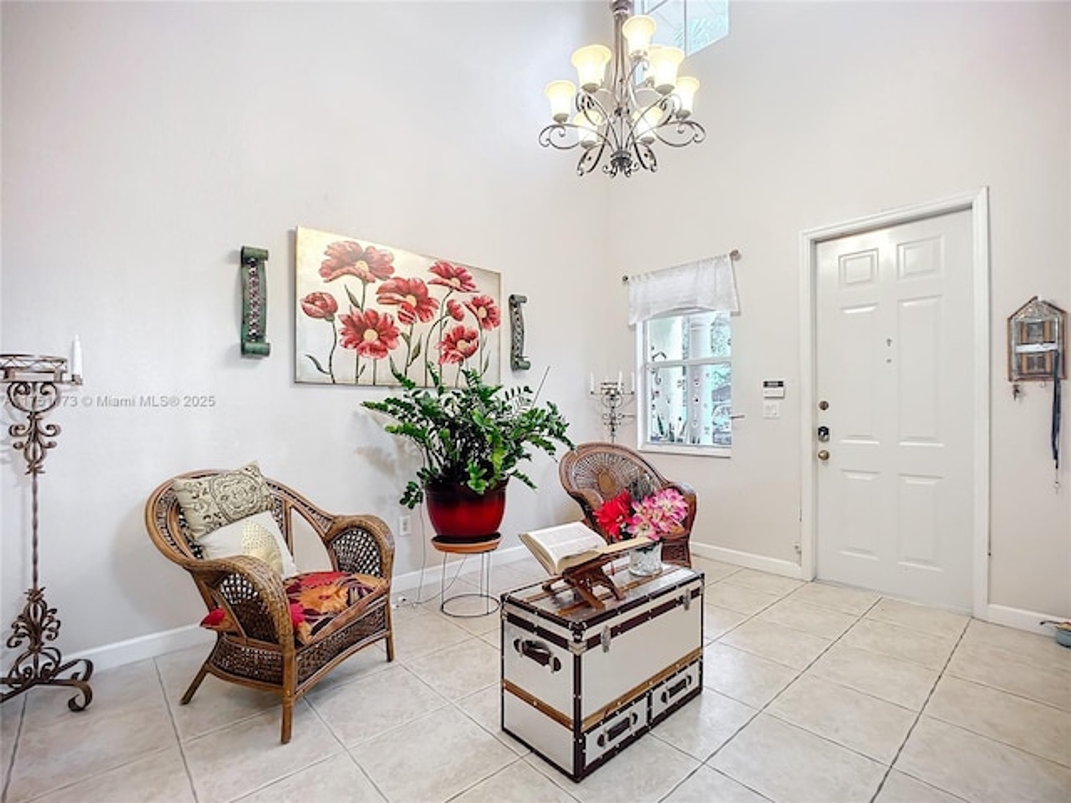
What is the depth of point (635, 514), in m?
2.002
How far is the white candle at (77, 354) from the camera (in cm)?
207.0
